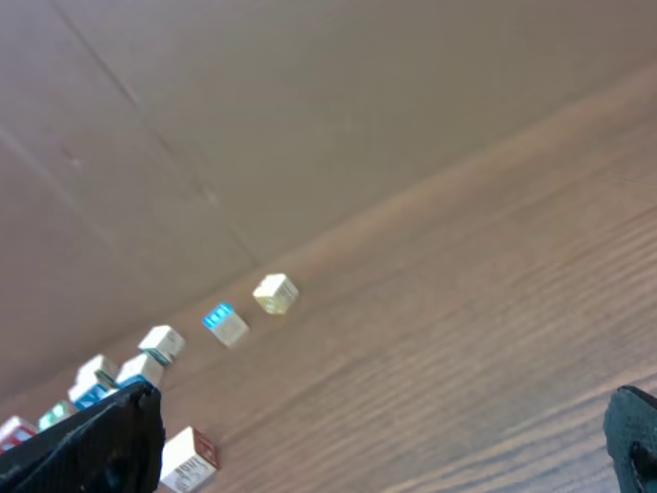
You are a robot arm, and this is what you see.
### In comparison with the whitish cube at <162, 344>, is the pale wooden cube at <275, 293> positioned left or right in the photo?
right

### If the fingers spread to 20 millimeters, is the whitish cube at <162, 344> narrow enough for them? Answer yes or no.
no

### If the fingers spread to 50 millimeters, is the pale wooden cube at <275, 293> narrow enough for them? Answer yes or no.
yes

